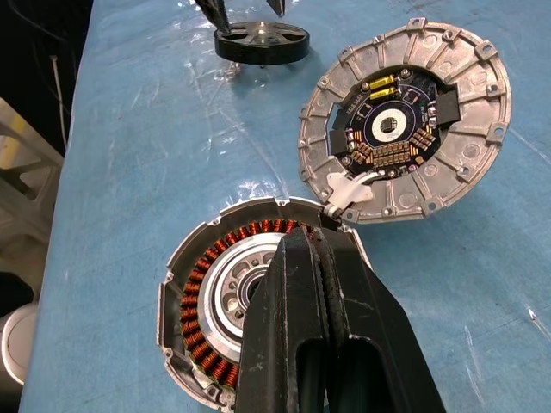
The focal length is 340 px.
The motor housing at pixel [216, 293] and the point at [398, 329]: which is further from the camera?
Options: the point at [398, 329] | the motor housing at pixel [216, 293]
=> the motor housing at pixel [216, 293]
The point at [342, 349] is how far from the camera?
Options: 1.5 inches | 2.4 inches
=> 2.4 inches
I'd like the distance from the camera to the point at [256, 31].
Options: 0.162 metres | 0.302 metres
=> 0.302 metres
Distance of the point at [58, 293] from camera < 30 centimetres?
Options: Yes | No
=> Yes
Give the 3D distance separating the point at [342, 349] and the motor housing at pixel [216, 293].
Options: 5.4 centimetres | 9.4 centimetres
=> 9.4 centimetres
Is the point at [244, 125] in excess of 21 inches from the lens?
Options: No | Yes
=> No
